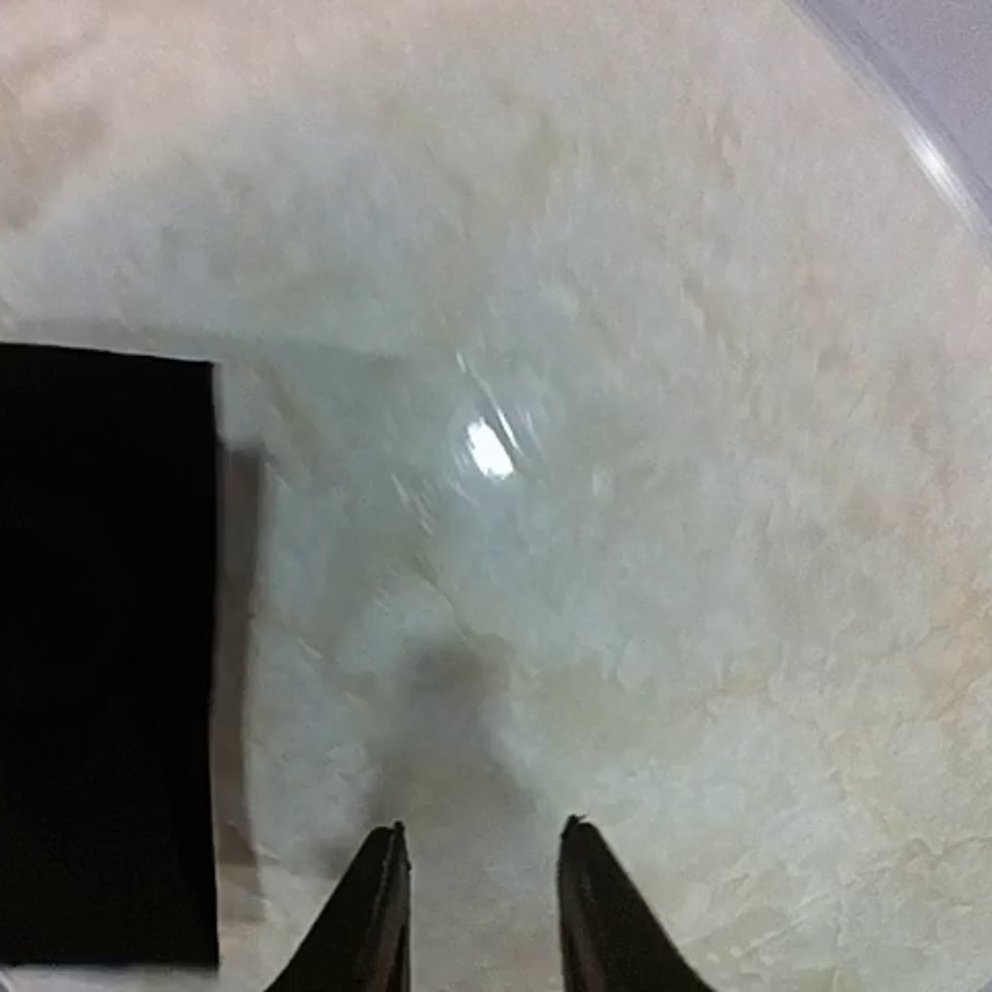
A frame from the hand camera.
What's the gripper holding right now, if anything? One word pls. Nothing
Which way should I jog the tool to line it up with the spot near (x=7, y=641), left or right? left
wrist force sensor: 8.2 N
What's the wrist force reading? The wrist force sensor reads 8.2 N.
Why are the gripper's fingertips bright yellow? They aren't, they're dark.
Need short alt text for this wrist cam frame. Open gripper over a pale, mottled surface
